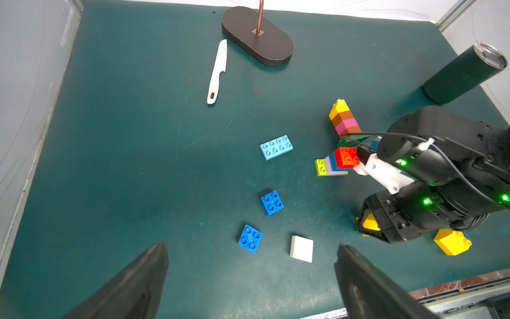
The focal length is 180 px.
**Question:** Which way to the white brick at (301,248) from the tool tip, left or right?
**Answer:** Right.

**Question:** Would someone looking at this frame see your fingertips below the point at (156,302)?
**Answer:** No.

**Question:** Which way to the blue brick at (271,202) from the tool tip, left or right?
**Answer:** Right.

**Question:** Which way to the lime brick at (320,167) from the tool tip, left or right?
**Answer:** Right.

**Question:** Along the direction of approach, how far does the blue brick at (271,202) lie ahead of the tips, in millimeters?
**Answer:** About 186 mm.

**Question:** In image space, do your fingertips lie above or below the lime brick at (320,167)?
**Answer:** Below.

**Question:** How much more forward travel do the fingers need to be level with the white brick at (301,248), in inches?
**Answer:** About 5.3 in.

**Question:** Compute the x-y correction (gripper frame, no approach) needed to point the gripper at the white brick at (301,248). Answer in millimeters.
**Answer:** 83 mm right, 176 mm down.

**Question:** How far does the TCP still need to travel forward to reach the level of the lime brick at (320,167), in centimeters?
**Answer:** About 25.2 cm.

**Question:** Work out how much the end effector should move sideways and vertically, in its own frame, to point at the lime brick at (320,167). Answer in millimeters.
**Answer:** 140 mm right, 97 mm down.

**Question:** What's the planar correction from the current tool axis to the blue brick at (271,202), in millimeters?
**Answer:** 35 mm right, 126 mm down.

